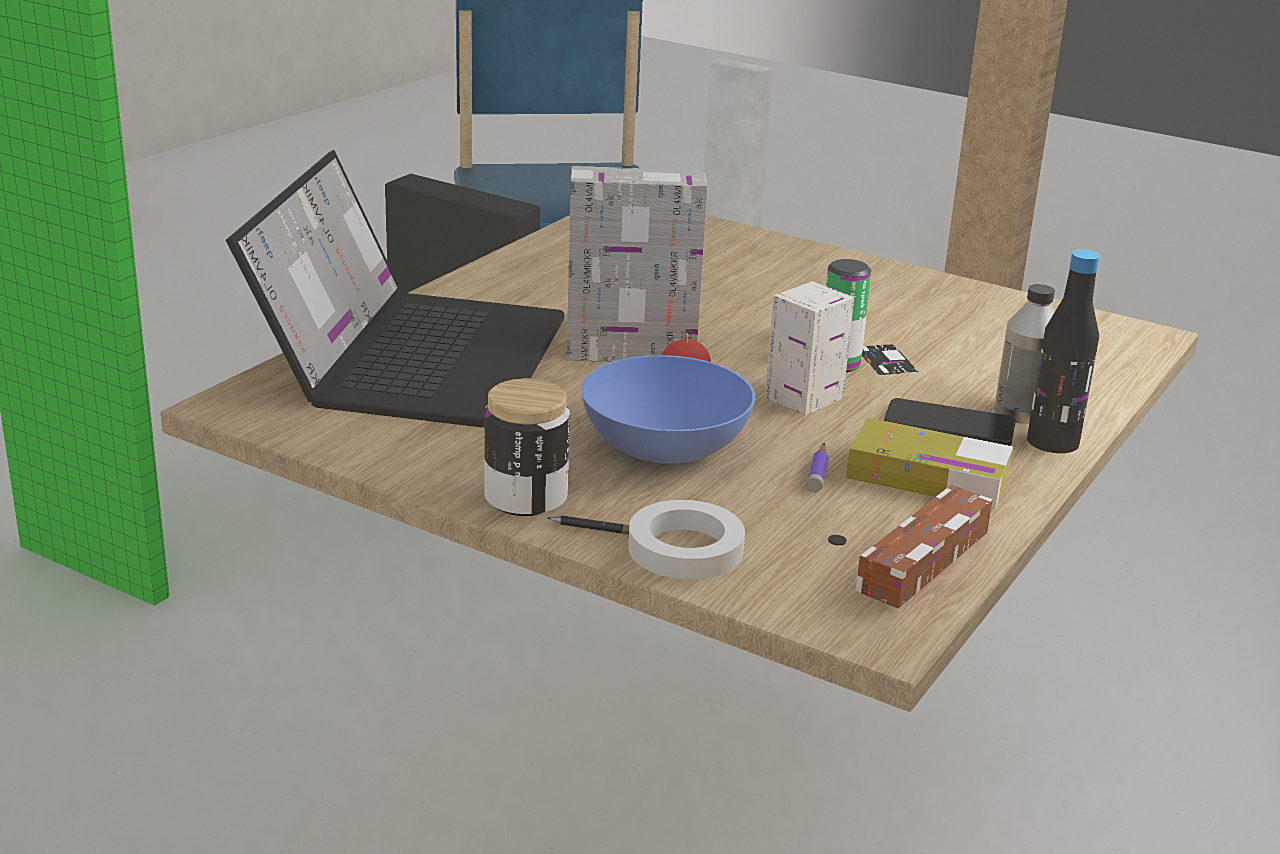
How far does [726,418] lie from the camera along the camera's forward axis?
6.115 feet

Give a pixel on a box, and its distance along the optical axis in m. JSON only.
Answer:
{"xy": [923, 546], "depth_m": 1.595}

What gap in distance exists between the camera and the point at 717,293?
7.425 feet

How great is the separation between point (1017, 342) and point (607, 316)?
493mm

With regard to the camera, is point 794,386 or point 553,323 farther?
point 553,323

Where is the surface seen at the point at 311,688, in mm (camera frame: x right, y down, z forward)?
(-552, 439, 2755)

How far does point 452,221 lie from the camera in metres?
3.156

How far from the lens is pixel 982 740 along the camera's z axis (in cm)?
270.5

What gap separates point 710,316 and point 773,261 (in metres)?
0.236

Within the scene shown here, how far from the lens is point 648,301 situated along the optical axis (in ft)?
6.593

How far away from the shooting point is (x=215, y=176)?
508.4 cm

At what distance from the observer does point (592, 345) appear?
6.676ft

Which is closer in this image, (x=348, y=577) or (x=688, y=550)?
(x=688, y=550)

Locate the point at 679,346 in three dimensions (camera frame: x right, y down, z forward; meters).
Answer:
(0.047, -0.096, 1.963)

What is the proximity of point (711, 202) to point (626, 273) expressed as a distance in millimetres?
2302

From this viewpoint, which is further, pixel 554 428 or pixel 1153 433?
pixel 1153 433

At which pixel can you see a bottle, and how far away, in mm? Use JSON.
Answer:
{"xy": [1067, 362], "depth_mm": 1824}

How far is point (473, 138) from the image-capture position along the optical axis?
18.203ft

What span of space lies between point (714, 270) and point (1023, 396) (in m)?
0.571
